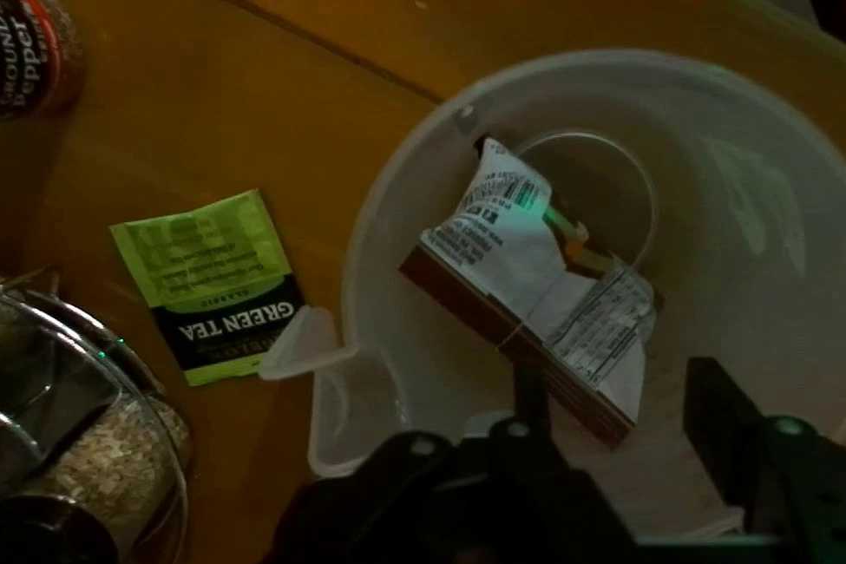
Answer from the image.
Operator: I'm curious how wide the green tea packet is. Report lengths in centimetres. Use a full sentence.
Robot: Measured across, the green tea packet comes to 6.5 centimeters.
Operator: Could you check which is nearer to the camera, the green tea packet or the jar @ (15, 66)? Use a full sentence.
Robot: Weighing the green tea packet against the jar @ (15, 66) for camera distance, the nearer is the jar.
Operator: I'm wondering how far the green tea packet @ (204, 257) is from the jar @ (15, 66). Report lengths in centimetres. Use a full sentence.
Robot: From the jar @ (15, 66) to the green tea packet @ (204, 257) it is 8.9 centimeters.
